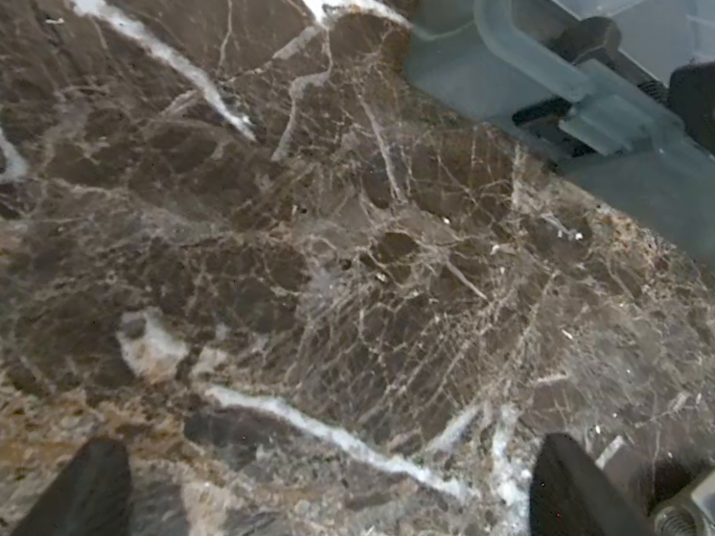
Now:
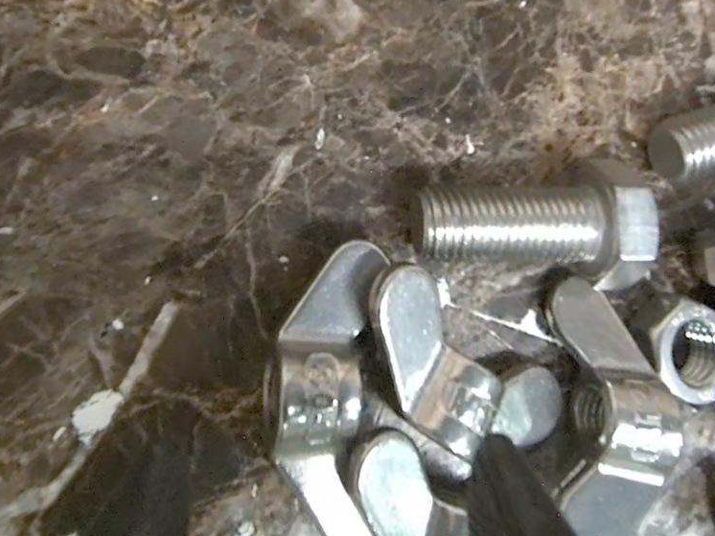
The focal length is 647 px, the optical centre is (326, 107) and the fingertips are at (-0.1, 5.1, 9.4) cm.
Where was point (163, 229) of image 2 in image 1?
[627, 392]
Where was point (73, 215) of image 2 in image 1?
[596, 351]
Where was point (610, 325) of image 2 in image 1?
out of view
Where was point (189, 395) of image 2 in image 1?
[624, 497]
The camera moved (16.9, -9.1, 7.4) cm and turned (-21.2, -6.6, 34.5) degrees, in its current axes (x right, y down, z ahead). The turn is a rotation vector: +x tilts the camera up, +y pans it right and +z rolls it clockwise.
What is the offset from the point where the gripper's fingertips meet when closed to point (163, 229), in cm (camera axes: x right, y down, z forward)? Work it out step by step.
Same point in image 1: (627, 392)
Lens distortion: small
With the camera's turn undone = (627, 392) rotated by (21.2, 6.6, -34.5) degrees = (750, -84)
Shift in x = 750 - 163 = 587 px
Pixels from centre = 750 - 326 = 424 px
Depth = (focal length · move right - pixels from centre · move ahead) / shift = (647 · 16.9 - 424 · 7.4) / 587 = (10934.3 - 3137.6) / 587 = 7796.7 / 587 = 13.3 cm
Right of the camera ≈ -3.3 cm
Down from the camera ≈ 2.3 cm
Offset = (right, down, depth) - fingertips = (-3.3, 2.3, 13.3) - (-0.1, 5.1, 9.4) = (-3.2, -2.8, 3.9) cm
Between the fingers? no
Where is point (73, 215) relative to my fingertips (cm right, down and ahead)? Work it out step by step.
Same point in image 1: (596, 351)
Lens distortion: small
With the camera's turn undone = (596, 351) rotated by (21.2, 6.6, -34.5) degrees = (703, -101)
Shift in x = 703 - 73 = 630 px
Pixels from centre = 703 - 326 = 377 px
Depth = (focal length · move right - pixels from centre · move ahead) / shift = (647 · 16.9 - 377 · 7.4) / 630 = (10934.3 - 2789.8) / 630 = 8144.5 / 630 = 12.9 cm
Right of the camera ≈ -5.1 cm
Down from the camera ≈ 2.0 cm
Offset = (right, down, depth) - fingertips = (-5.1, 2.0, 12.9) - (-0.1, 5.1, 9.4) = (-5.0, -3.1, 3.5) cm
Between the fingers? no
